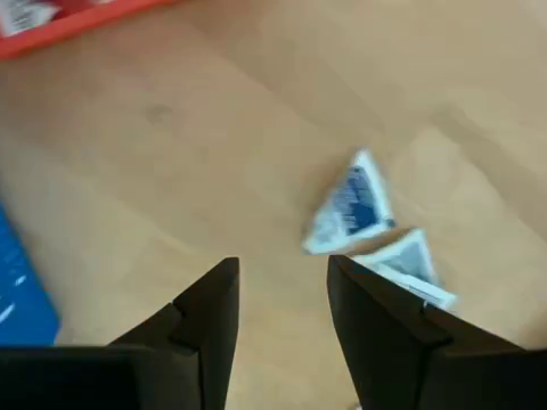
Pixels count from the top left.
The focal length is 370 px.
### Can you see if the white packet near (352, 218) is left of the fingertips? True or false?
False

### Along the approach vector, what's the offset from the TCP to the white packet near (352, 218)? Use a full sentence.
The remaining forward travel before the fingers are even with the white packet near (352, 218) is 8.4 centimeters.

